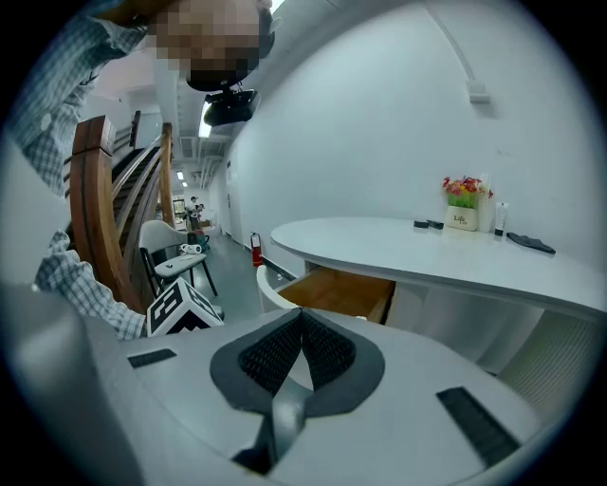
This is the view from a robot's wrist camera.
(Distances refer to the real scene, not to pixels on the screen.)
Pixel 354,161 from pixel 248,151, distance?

Around 1.92 m

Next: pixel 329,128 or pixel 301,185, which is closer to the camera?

Pixel 329,128

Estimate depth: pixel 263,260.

Around 2.04 m

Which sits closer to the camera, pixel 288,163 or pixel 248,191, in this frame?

Pixel 288,163

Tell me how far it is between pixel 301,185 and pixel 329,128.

Around 0.48 m

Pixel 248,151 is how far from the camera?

Around 1.95 m

